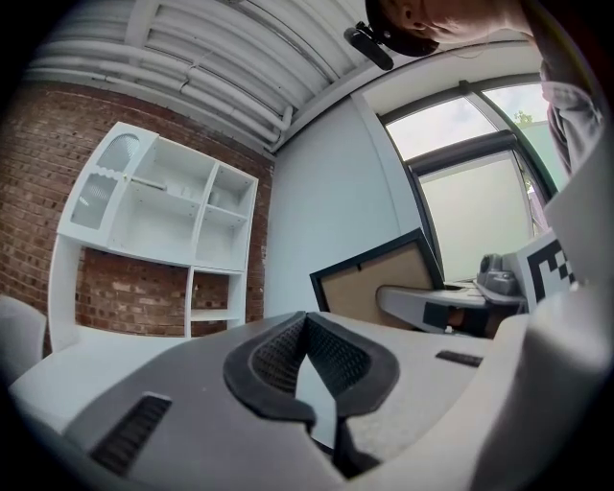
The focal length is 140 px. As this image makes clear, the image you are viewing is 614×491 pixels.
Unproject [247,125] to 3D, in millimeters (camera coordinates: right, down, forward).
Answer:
(-508, -1038, 1004)

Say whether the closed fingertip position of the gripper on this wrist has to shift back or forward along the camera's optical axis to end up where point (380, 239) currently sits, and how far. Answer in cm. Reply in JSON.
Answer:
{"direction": "forward", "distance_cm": 52.1}

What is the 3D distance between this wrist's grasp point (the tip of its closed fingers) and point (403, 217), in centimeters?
61.6

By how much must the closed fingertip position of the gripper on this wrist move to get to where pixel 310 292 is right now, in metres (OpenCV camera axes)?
(0.016, 0.235, 0.728)

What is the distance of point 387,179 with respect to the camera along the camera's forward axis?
24.31 inches

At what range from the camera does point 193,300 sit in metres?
0.748

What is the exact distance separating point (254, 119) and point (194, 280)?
1.399m

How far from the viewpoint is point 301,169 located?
1.155m

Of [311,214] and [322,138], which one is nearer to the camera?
[311,214]

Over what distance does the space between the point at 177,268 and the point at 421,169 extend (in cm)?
168.5

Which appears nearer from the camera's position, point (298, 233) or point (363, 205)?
point (363, 205)

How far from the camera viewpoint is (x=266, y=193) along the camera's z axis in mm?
1362

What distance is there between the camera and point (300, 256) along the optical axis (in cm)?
95.1

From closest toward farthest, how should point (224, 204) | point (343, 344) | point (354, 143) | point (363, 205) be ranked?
1. point (343, 344)
2. point (363, 205)
3. point (354, 143)
4. point (224, 204)

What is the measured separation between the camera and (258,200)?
4.198 ft

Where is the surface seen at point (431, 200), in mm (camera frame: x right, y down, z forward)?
(789, -272, 730)

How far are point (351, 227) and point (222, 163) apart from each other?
2.824 ft

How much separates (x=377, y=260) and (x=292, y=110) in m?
1.750

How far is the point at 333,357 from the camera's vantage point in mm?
70

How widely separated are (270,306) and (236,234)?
59.8 centimetres

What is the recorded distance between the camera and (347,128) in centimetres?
90.1

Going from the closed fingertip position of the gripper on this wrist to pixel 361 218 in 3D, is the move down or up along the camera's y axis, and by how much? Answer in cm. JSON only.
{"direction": "up", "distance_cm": 18.7}

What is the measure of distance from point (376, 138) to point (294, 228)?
798 mm

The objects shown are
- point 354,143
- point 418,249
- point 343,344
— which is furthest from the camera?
point 354,143

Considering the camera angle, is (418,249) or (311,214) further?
(311,214)

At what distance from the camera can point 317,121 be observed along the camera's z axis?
1.184m

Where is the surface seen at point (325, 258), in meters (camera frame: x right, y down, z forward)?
(0.110, 0.083, 0.817)
